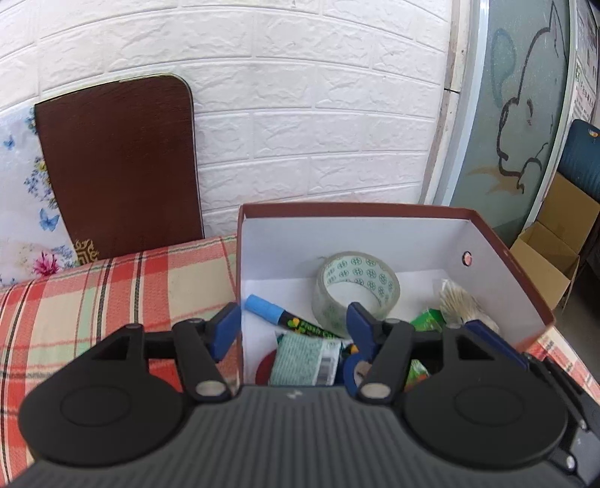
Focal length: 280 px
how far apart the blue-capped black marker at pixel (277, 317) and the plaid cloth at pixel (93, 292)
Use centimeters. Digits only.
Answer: 23.6
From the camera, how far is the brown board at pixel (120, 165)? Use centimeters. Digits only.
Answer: 29.2
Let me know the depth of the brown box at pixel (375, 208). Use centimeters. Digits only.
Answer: 28.1
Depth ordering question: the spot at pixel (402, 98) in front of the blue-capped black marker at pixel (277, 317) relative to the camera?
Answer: no
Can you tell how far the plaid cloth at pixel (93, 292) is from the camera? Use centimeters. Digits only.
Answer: 28.4
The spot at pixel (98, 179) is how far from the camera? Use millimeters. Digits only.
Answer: 286
